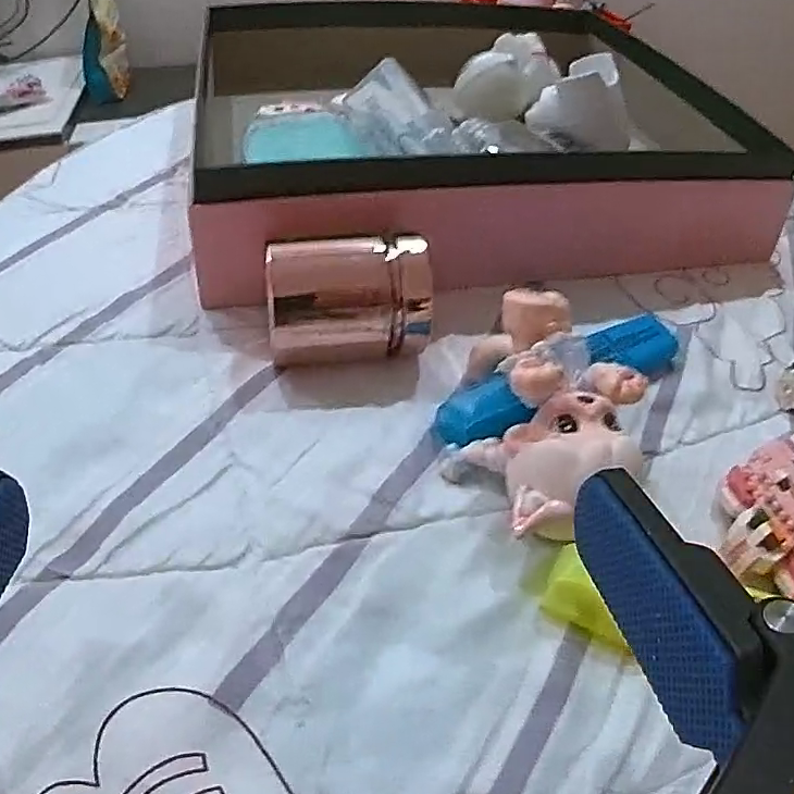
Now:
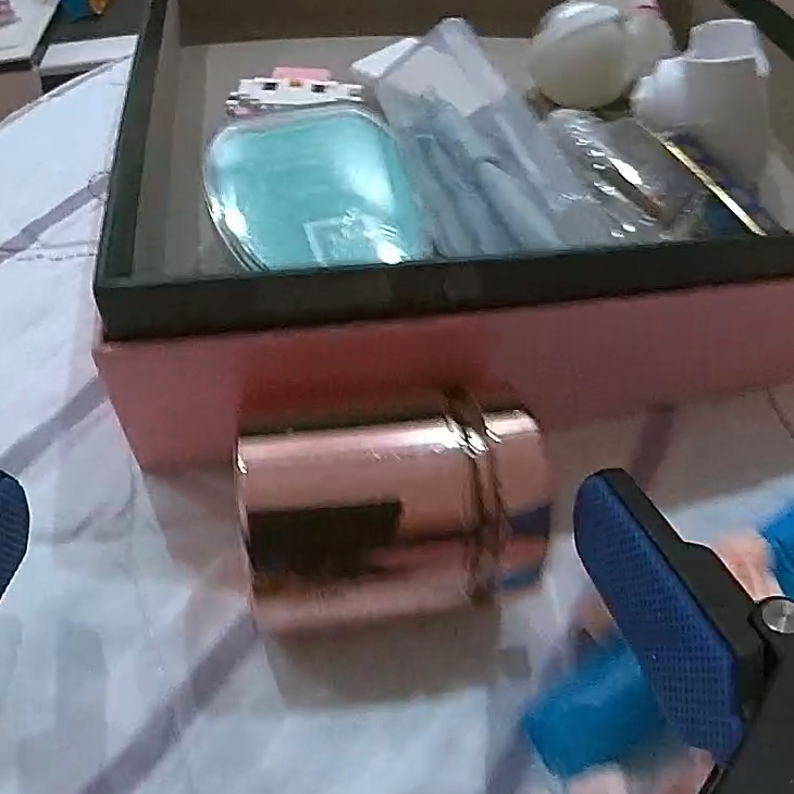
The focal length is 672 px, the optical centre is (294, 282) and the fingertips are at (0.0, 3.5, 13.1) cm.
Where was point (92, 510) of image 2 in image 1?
[174, 322]
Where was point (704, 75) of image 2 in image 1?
[568, 88]
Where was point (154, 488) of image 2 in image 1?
[211, 314]
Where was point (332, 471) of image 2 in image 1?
[314, 261]
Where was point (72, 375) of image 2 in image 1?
[157, 264]
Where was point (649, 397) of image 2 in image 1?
[524, 275]
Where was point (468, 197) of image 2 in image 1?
[394, 152]
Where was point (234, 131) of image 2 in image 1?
[256, 128]
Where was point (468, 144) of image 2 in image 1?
[395, 128]
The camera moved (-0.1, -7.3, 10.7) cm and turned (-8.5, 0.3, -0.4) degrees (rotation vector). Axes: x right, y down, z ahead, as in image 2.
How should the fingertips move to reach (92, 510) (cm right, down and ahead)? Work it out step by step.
Same point in image 1: (174, 322)
Lens distortion: noticeable, but triangulation still works here
With the camera's turn undone = (174, 322) rotated by (8.5, -0.3, 0.4) degrees = (170, 221)
Disparity in y = 221 - 510 = -289 px
Pixels from centre = 221 - 282 = -61 px
Depth = (focal length * move down - pixels from centre * move ahead) / disparity = (672 * (-7.3) - (-61) * 10.7) / (-289) = (-4905.6 - (-652.7)) / (-289) = -4252.9 / (-289) = 14.7 cm
Right of the camera ≈ -4.8 cm
Down from the camera ≈ 5.4 cm
From the fingertips = (right, down, depth) - fingertips = (-4.8, 5.4, 14.7) - (0.0, 3.5, 13.1) = (-4.8, 1.9, 1.6) cm
Between the fingers? no
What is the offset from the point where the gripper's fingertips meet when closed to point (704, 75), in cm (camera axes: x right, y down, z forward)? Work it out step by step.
Same point in image 1: (568, 88)
Lens distortion: too large to triangulate
Depth by eye ≈ 19.1 cm
Right of the camera ≈ 14.0 cm
Down from the camera ≈ -7.1 cm
From the fingertips = (right, down, depth) - fingertips = (14.0, -7.1, 19.1) - (0.0, 3.5, 13.1) = (14.0, -10.6, 6.0) cm
Between the fingers? no
